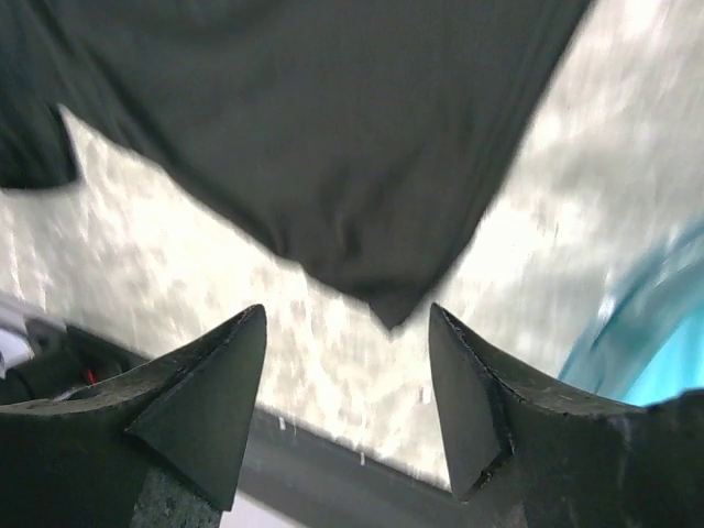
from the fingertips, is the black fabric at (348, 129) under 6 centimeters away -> Nope.
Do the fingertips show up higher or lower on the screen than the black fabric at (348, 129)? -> Lower.
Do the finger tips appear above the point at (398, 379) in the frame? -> Yep.
